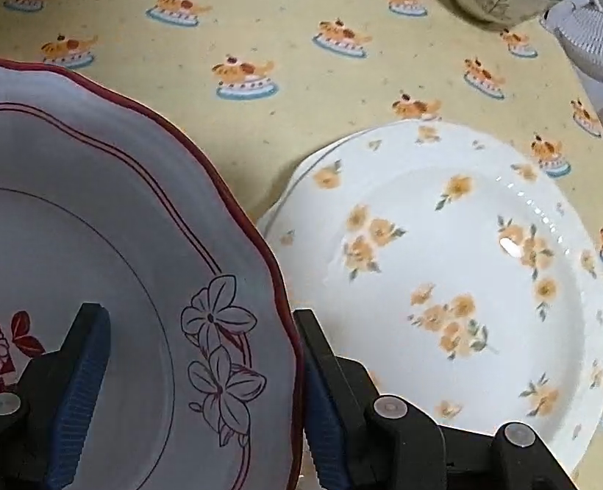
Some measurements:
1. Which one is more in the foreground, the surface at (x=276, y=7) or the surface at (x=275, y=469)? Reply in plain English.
The surface at (x=275, y=469) is closest.
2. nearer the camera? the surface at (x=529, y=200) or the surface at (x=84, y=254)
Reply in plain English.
The surface at (x=84, y=254) is nearer.
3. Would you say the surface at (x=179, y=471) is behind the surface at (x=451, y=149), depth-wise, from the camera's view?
no
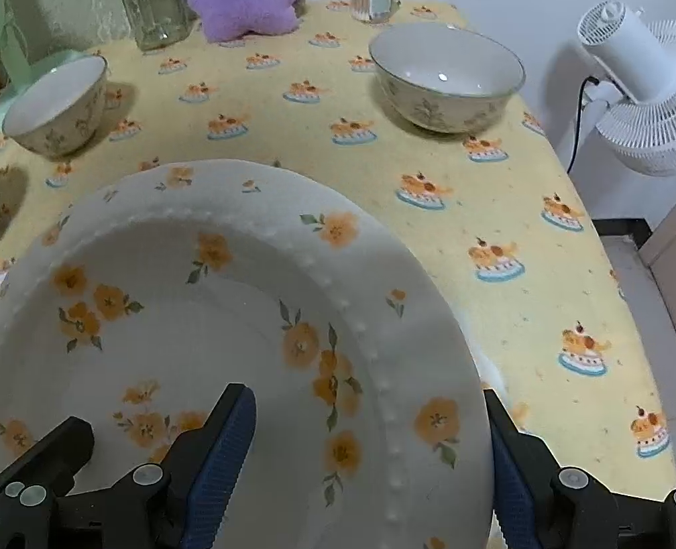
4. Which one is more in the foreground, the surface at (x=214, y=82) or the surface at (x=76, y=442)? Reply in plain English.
The surface at (x=76, y=442) is closest.
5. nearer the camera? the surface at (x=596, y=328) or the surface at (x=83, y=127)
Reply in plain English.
The surface at (x=596, y=328) is nearer.
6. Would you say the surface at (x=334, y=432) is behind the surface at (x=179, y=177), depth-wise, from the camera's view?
no
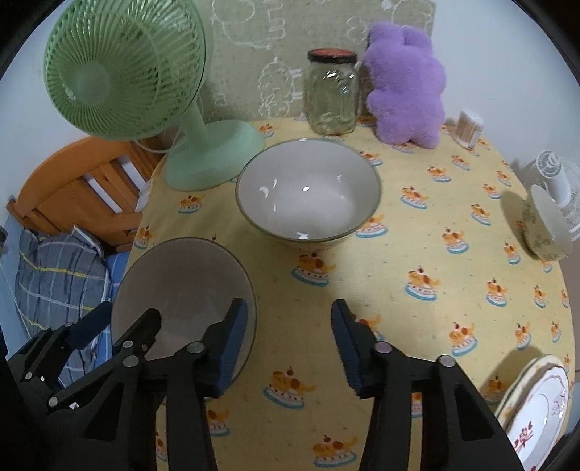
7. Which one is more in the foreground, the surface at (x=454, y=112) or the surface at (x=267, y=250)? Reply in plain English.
The surface at (x=267, y=250) is closest.
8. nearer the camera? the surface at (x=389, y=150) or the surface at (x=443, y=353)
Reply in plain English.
The surface at (x=443, y=353) is nearer.
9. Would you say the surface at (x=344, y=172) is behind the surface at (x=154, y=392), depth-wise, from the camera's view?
yes
